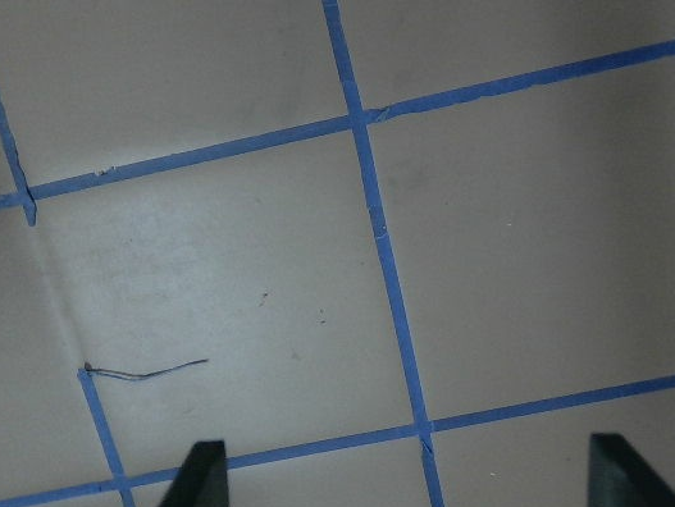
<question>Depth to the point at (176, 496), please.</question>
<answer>About 12.1cm.</answer>
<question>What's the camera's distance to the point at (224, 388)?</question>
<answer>About 46.6cm.</answer>
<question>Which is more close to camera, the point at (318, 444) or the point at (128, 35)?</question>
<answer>The point at (128, 35).</answer>
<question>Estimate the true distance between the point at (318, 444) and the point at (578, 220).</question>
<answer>About 26.2cm.</answer>
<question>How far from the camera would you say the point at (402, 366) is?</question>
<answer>About 45.3cm.</answer>
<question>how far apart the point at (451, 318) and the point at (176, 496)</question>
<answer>About 34.0cm.</answer>
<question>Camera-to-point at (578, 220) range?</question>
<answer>About 41.6cm.</answer>
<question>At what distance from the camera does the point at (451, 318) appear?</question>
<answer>About 44.0cm.</answer>
